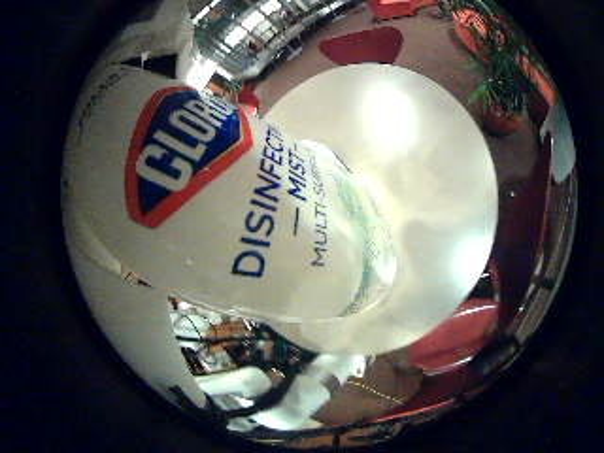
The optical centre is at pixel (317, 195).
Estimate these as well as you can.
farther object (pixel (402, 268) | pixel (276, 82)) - Pixel (276, 82)
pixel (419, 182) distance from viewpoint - 22.9 centimeters
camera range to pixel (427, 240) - 19.9 centimeters
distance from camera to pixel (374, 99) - 32.2 centimeters
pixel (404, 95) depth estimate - 27.6 centimeters
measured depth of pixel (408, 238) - 21.7 centimeters
